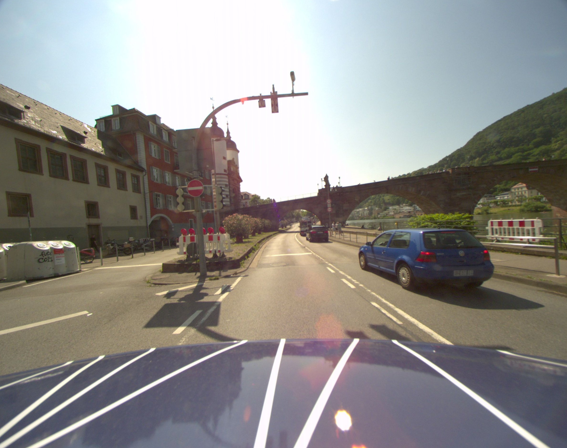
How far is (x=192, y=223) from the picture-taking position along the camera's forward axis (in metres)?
40.1

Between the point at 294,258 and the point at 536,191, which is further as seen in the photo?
the point at 536,191

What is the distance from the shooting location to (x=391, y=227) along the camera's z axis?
18557 mm

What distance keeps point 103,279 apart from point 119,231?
18749 millimetres

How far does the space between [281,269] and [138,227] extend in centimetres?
2547

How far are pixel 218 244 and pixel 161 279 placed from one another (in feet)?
8.28

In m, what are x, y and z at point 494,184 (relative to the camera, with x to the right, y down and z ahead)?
(45.17, -8.37, 46.67)

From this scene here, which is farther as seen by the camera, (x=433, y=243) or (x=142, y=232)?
(x=142, y=232)

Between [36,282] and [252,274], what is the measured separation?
8.37 m

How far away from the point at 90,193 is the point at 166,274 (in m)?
19.3

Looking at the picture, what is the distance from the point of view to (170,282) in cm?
747

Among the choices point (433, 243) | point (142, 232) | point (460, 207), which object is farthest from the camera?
point (460, 207)

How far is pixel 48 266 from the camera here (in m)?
8.83

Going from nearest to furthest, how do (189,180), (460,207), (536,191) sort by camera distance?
(189,180) < (460,207) < (536,191)

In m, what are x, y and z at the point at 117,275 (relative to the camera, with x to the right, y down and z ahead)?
(-7.26, 2.28, 9.43)

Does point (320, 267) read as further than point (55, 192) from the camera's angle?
No

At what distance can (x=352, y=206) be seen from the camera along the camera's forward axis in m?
50.3

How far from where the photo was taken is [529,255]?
7528 millimetres

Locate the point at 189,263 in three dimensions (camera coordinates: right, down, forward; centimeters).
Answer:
(-381, 164, 883)

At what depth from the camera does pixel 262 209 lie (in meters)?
53.8

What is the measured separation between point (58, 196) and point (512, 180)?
3229 inches

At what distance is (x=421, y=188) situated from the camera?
1906 inches

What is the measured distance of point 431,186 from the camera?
48.2 metres
